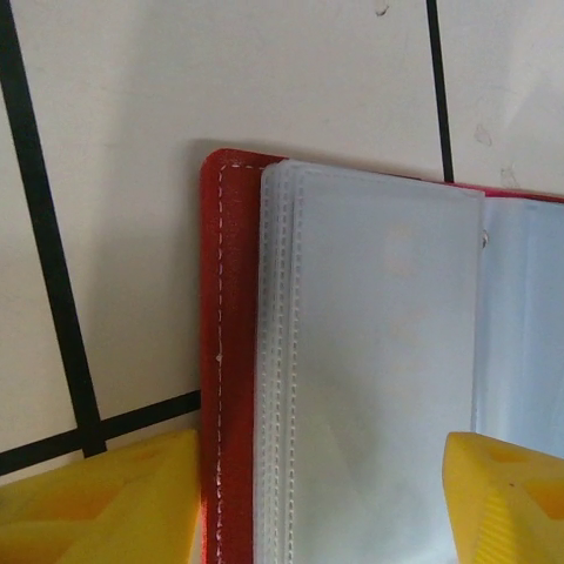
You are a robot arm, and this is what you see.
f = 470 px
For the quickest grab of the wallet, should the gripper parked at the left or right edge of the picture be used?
Right
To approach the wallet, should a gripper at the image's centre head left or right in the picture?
Right
